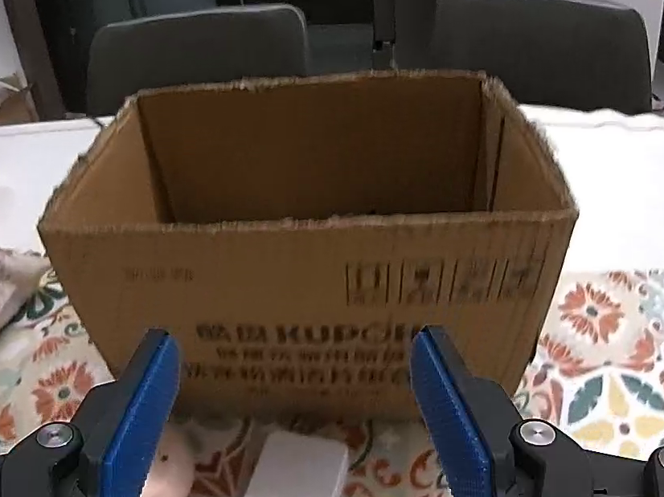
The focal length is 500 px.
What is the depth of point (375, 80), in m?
0.287
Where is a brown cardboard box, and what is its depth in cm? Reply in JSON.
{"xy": [390, 198], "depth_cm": 33.3}
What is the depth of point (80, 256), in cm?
20.0
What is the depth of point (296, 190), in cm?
33.7
